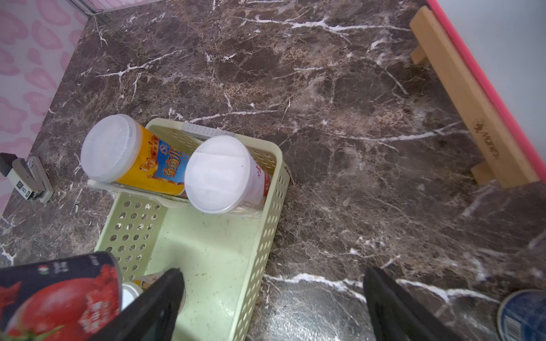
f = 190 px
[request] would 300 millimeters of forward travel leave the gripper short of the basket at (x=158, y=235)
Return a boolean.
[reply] false
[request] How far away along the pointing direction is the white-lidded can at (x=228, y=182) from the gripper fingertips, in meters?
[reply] 0.077 meters
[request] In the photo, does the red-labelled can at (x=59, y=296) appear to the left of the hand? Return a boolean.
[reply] true
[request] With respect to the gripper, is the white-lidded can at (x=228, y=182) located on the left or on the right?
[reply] left
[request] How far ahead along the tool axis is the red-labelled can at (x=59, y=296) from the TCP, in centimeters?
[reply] 1.8 centimeters
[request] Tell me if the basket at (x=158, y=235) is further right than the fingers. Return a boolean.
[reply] false
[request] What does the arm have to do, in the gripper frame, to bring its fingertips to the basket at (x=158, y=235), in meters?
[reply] 0.186 meters to the left, 0.139 meters down and 0.172 meters forward
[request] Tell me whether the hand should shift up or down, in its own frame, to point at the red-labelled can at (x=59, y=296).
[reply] down
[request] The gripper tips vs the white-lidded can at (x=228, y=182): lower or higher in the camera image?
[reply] lower
